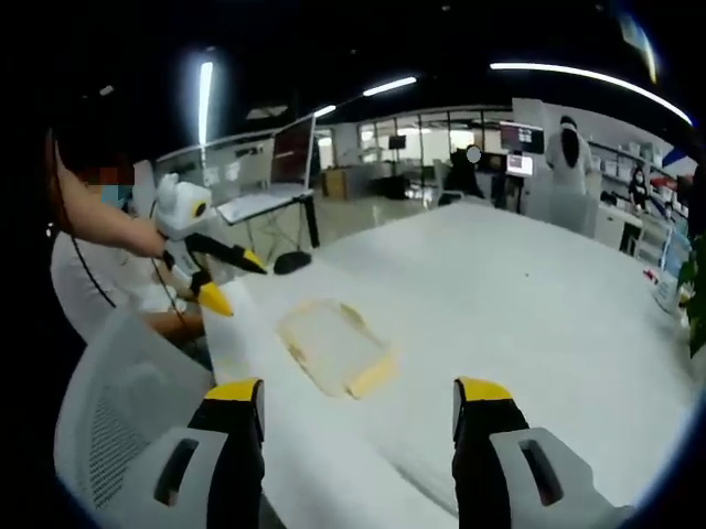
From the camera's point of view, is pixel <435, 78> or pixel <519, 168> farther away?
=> Pixel <435, 78> is more distant.
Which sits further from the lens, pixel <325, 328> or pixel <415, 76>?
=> Pixel <415, 76>, by depth.
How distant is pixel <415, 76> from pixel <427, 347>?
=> Around 5.00 metres, point to point.
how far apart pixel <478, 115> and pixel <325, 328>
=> Estimated: 5.57 metres.
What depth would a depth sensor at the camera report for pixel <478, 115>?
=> Pixel <478, 115> sits about 3.74 metres away.
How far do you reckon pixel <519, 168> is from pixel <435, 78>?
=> Estimated: 3.01 metres.
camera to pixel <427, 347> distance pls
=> I'd estimate 0.30 metres.
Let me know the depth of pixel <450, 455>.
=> The camera is 0.16 metres from pixel <450, 455>.
